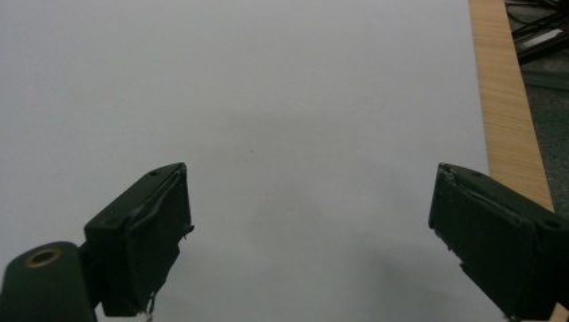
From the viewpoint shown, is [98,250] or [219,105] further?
[219,105]

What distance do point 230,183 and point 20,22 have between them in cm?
23.6

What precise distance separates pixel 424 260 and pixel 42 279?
0.423 feet

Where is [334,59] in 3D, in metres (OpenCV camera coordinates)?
(0.034, -0.068, 0.196)

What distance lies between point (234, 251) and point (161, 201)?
0.063 metres

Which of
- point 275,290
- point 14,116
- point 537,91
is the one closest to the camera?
point 275,290

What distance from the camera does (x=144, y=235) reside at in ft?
0.219

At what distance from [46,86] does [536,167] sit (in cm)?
30.5

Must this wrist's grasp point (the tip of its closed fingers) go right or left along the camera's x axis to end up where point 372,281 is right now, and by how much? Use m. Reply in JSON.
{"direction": "right", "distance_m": 0.028}

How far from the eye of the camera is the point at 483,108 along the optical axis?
0.616ft

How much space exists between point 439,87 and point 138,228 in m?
0.183

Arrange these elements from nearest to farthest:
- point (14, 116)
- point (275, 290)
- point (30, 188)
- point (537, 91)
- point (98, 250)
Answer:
1. point (98, 250)
2. point (275, 290)
3. point (30, 188)
4. point (14, 116)
5. point (537, 91)

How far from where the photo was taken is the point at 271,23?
0.220 m

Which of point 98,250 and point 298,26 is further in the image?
point 298,26

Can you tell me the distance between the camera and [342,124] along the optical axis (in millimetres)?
166

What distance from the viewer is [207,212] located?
13.9 cm

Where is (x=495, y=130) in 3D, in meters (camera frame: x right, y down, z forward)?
(0.130, -0.018, 0.177)

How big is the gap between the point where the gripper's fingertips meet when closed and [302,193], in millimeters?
32

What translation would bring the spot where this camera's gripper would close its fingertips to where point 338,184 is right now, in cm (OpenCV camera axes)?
(1.8, 0.5, 3.3)

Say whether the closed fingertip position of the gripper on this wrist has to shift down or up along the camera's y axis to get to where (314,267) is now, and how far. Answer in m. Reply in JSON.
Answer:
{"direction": "down", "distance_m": 0.039}

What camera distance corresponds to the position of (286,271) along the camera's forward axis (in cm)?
12.4

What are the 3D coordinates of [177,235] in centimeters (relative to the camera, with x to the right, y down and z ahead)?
(-3.0, 2.1, 8.4)

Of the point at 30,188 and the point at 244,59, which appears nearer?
the point at 30,188

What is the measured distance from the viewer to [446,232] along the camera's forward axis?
0.289 ft

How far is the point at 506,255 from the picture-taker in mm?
68

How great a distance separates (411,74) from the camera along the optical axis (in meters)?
0.187
